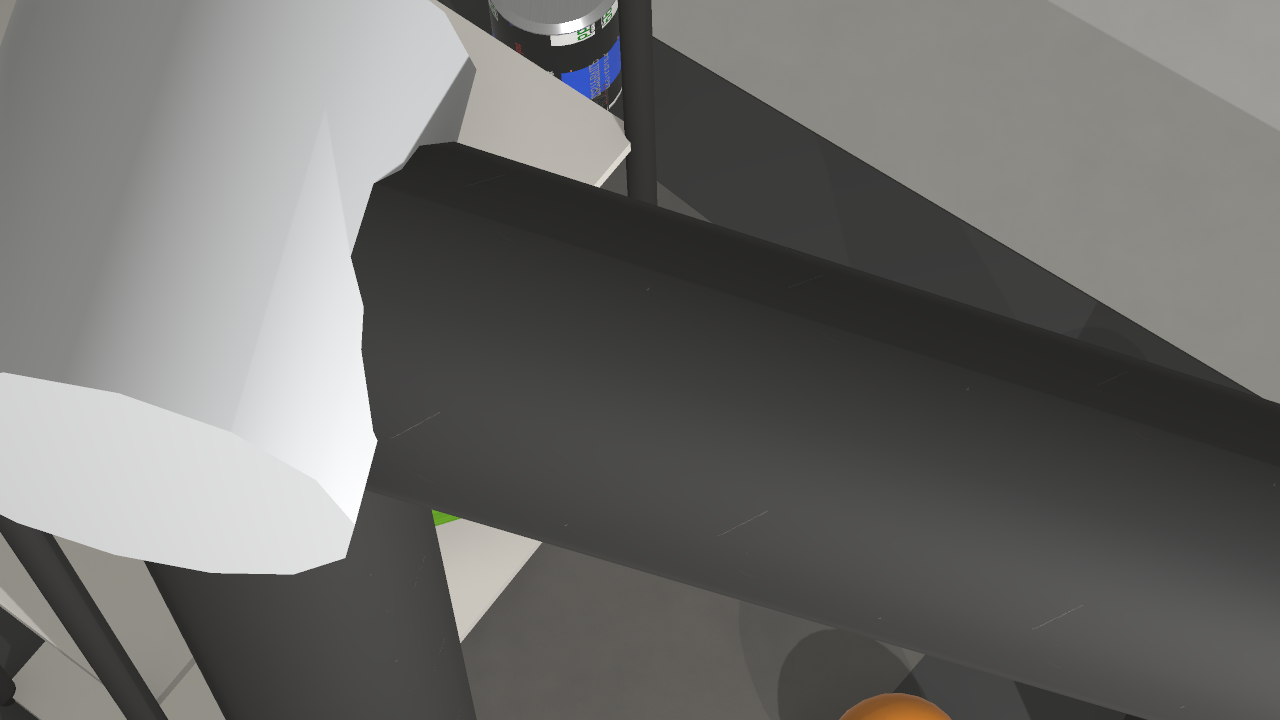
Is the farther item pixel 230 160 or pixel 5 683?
pixel 5 683

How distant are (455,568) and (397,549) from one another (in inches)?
26.37

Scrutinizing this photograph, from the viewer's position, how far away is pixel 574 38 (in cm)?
143.0

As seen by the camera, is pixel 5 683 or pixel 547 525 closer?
pixel 547 525

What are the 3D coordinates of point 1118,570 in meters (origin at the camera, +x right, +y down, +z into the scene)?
(0.110, 0.048, 0.606)

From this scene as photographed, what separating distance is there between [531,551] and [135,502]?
2.674ft

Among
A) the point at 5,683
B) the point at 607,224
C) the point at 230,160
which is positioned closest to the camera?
the point at 230,160

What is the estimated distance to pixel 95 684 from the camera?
4.527ft

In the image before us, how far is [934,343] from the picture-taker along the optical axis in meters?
0.609

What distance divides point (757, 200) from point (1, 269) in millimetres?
968

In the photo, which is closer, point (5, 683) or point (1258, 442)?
point (1258, 442)

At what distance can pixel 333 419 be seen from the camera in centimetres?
56.6

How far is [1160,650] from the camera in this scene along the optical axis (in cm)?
61.5

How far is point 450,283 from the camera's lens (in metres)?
0.579

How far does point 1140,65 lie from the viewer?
229.7cm

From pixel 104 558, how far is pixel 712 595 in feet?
1.339

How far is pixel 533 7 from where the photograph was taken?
4.677ft

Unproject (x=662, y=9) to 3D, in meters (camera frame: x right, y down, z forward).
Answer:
(0.020, -0.309, 2.330)

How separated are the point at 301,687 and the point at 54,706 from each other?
634 millimetres

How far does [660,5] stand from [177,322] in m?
1.815

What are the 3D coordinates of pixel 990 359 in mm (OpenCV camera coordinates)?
(81, 0, 612)

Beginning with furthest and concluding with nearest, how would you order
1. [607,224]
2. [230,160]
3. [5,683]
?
[5,683] → [607,224] → [230,160]

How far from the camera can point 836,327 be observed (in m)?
0.601
